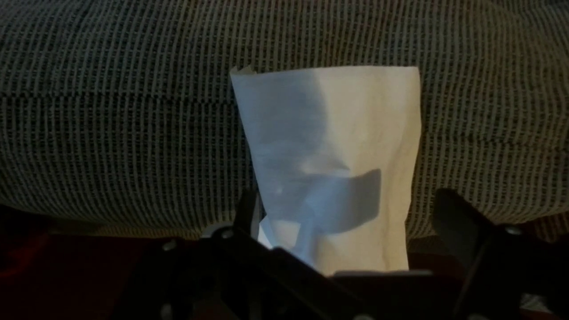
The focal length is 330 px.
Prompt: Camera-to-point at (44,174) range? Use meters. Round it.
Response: 0.22

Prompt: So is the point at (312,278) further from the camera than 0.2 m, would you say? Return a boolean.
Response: false

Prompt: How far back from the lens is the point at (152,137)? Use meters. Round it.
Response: 0.22

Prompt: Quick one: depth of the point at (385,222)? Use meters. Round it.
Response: 0.21

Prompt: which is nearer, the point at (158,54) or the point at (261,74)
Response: point at (261,74)

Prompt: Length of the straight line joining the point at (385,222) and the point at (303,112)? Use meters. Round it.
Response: 0.09

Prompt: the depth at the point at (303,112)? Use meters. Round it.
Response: 0.18

